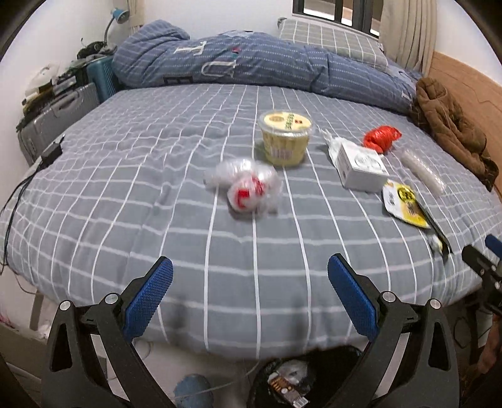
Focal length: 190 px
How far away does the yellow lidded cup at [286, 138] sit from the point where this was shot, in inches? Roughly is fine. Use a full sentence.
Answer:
The z-distance from the camera to the yellow lidded cup at [286, 138] is 10 in.
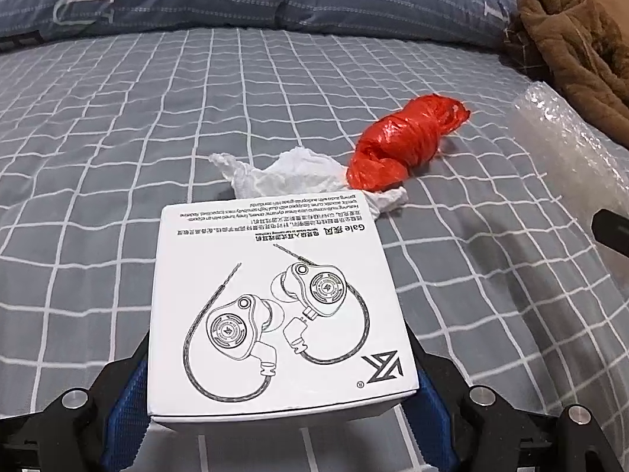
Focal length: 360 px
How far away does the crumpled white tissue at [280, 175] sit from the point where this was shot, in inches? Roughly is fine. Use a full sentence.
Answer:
The z-distance from the camera to the crumpled white tissue at [280, 175] is 10 in.
